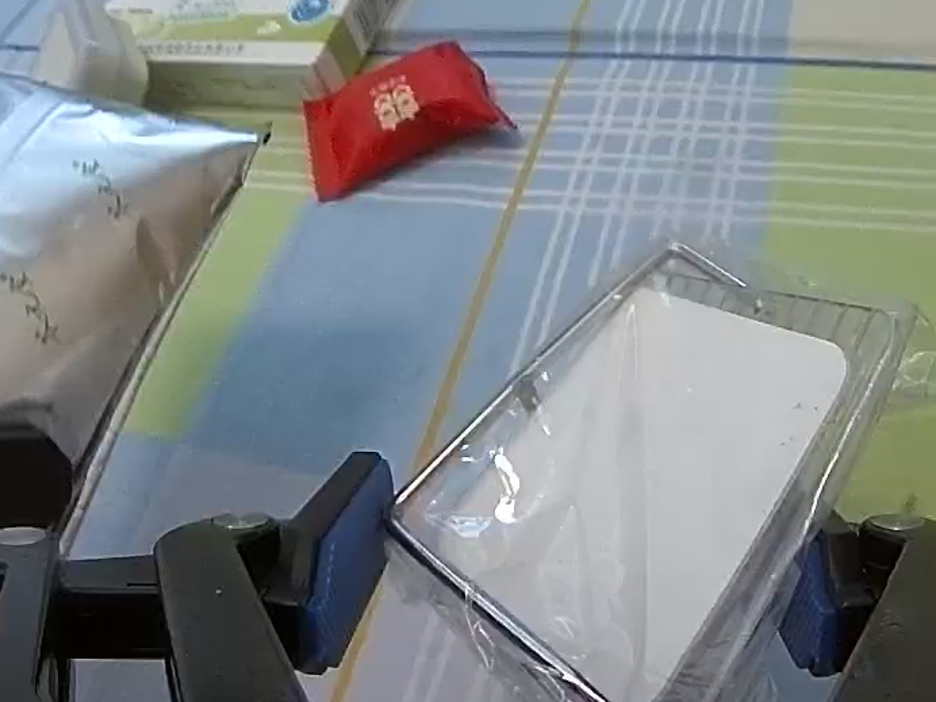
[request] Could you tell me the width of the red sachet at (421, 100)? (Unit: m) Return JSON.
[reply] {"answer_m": 0.032}
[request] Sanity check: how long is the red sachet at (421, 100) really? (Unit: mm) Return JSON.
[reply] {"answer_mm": 64}
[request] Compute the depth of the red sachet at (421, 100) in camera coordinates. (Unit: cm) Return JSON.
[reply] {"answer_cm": 31.9}
